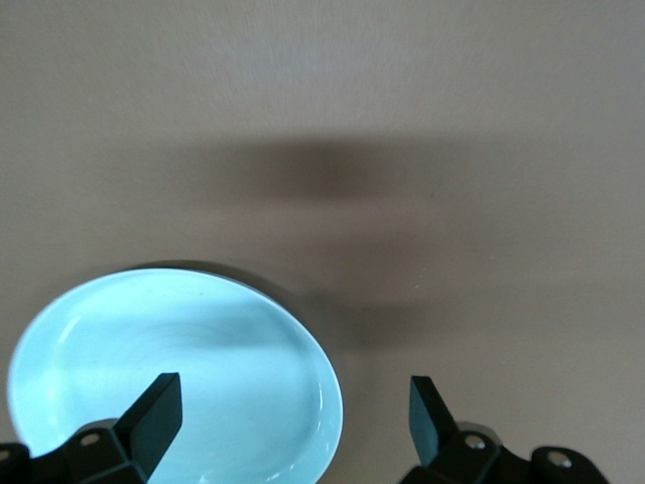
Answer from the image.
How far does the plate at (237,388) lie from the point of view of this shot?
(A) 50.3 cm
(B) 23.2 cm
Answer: (B) 23.2 cm
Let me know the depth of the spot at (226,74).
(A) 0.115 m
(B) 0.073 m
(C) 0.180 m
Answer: (C) 0.180 m
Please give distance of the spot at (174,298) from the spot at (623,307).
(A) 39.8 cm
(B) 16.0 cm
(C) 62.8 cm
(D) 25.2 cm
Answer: (D) 25.2 cm
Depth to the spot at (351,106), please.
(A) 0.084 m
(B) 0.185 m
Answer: (B) 0.185 m
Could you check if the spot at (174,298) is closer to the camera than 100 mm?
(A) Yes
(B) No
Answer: (B) No
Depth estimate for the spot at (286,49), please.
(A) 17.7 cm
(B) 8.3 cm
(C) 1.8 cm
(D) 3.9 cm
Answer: (A) 17.7 cm
